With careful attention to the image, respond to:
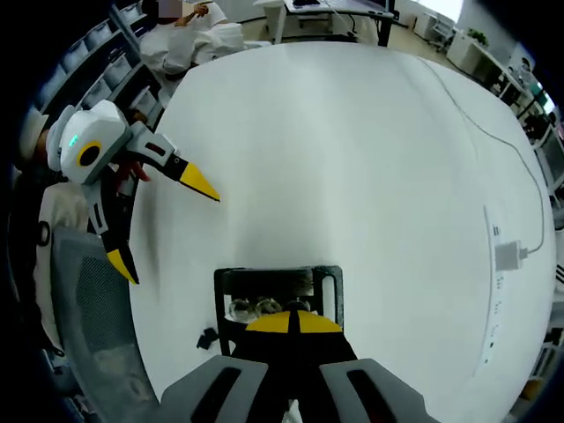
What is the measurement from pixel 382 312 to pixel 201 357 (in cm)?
22.9

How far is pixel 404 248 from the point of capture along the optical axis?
0.181m

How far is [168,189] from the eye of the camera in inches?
9.14

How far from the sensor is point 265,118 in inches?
9.41

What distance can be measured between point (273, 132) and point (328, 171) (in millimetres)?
94

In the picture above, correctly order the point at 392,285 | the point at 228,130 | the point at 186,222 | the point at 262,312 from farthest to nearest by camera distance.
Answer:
the point at 228,130 > the point at 186,222 > the point at 392,285 > the point at 262,312

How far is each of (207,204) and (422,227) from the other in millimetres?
265

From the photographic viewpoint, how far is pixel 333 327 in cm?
8.5

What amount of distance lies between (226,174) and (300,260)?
0.467ft

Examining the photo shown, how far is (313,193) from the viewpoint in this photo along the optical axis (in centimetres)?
20.6

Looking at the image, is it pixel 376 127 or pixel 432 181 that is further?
pixel 376 127

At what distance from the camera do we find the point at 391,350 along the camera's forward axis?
15.7cm

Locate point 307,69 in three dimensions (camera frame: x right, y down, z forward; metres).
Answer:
(0.028, -0.290, 0.263)

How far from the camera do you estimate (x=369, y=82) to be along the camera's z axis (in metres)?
0.242

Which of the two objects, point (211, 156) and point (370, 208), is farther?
point (211, 156)

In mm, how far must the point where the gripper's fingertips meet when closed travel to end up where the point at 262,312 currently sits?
29

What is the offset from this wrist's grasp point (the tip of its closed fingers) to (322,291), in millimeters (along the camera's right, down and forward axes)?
(27, 7, 54)

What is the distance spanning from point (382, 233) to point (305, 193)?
98 mm

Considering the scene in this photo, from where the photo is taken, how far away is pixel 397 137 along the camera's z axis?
8.33 inches

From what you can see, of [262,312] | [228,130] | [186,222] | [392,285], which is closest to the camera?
[262,312]

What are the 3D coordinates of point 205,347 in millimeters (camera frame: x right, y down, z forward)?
(-102, 147, 169)

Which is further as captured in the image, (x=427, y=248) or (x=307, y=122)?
(x=307, y=122)

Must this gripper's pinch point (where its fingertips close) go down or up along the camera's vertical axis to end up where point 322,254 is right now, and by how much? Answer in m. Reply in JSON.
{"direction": "up", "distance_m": 0.030}

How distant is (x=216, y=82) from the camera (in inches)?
11.17

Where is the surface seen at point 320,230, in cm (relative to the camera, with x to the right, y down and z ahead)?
(3.0, 0.7, 19.6)

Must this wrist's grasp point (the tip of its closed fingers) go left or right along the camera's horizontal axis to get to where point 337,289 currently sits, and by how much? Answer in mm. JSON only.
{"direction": "right", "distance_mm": 41}

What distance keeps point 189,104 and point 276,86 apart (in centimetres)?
18.1
